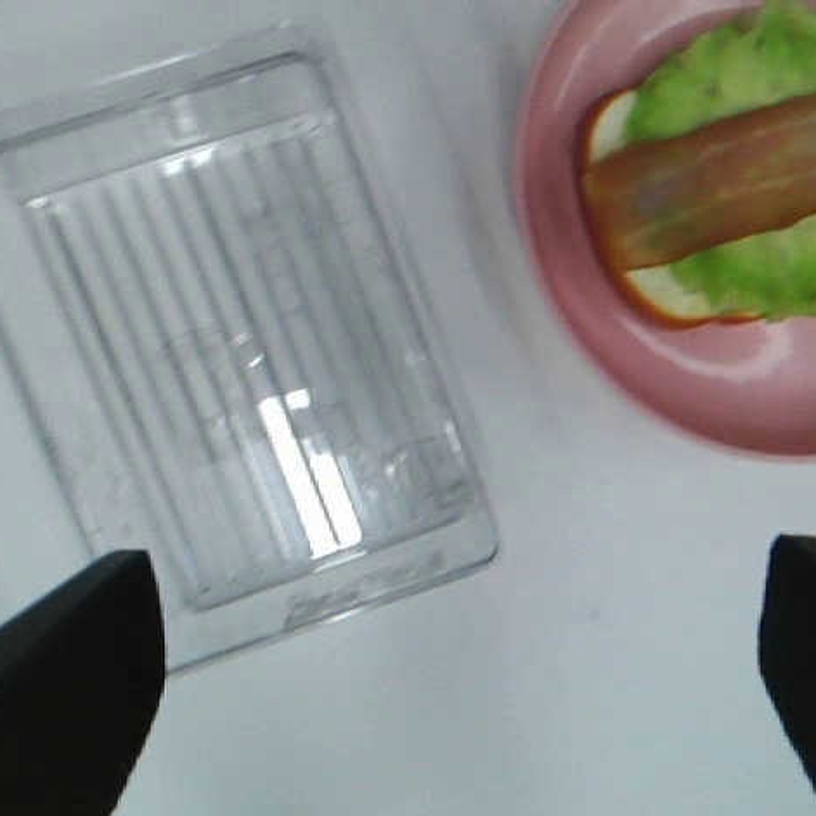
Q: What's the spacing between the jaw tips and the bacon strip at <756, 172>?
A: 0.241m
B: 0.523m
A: A
